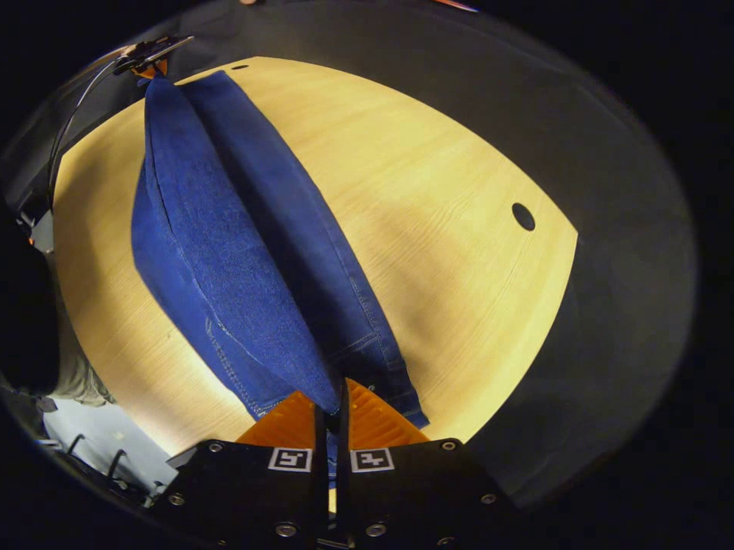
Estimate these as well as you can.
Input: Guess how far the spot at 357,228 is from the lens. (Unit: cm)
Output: ~26.4 cm
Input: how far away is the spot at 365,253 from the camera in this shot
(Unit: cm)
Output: ~25.6 cm
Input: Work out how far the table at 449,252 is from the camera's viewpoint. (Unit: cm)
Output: ~28.3 cm
